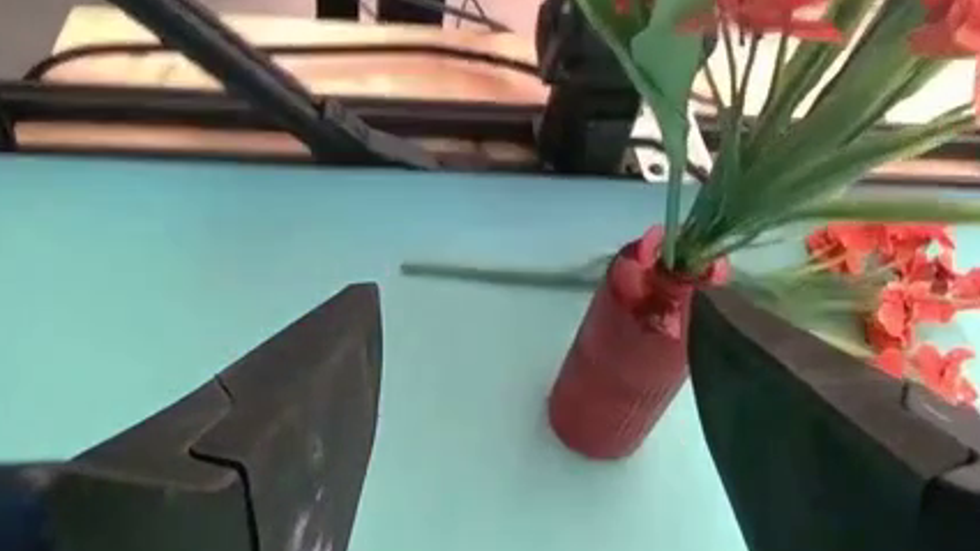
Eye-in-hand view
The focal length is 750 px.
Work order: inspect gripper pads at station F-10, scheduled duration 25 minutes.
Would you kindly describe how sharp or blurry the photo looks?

The photo looks rather soft and slightly blurry overall.

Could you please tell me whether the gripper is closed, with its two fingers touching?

No, the two fingers are spread apart.

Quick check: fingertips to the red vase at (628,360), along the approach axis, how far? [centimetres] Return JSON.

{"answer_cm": 16.9}

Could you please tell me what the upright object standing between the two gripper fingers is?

A red vase

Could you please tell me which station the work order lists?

Station F-10

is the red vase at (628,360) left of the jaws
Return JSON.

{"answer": false}

